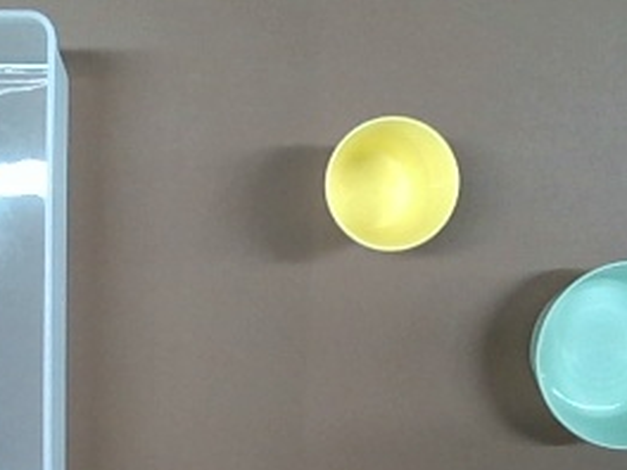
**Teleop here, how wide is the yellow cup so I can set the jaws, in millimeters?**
85

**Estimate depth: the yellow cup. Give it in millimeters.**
607

